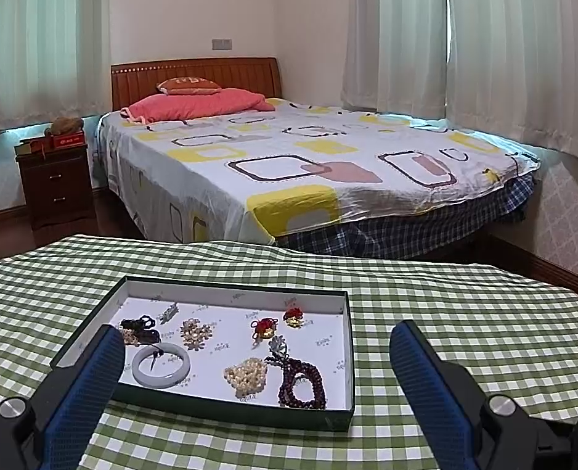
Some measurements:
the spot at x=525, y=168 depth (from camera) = 1.39 m.
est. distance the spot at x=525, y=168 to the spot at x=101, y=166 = 2.45 m.
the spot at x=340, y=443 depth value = 0.32 m.
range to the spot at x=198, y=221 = 0.94 m.
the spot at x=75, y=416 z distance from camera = 0.07 m.
